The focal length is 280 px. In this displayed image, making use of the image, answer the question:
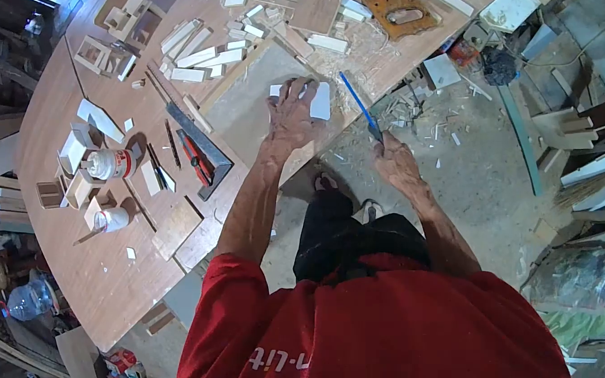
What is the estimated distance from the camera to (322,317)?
259 millimetres

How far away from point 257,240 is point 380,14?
516mm

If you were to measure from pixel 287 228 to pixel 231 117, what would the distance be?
0.900 metres

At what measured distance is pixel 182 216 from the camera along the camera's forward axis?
2.104 feet

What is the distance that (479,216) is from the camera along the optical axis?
121.9cm

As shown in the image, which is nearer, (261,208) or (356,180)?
(261,208)

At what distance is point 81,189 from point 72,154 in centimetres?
12.0

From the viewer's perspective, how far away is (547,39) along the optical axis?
2.864ft

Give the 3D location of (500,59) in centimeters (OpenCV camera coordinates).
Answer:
(104.0, -67.9, 106.4)

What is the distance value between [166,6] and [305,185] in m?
1.008

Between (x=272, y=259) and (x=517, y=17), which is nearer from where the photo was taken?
(x=517, y=17)

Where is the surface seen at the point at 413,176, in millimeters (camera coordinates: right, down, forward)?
(188, -21, 445)

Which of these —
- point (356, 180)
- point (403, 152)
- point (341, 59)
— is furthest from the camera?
point (356, 180)

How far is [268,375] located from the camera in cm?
19.8

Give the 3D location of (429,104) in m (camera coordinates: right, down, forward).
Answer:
(0.609, -0.404, 1.190)

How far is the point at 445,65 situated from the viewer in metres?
1.101

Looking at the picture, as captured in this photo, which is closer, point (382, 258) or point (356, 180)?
point (382, 258)

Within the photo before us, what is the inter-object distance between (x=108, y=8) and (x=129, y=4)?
2.67 inches

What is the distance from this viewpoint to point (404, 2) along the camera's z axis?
46.4cm

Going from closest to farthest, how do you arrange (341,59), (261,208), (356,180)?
(261,208)
(341,59)
(356,180)

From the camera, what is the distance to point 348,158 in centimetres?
130.0

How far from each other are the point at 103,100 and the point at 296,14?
2.167 feet

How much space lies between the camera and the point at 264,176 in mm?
430
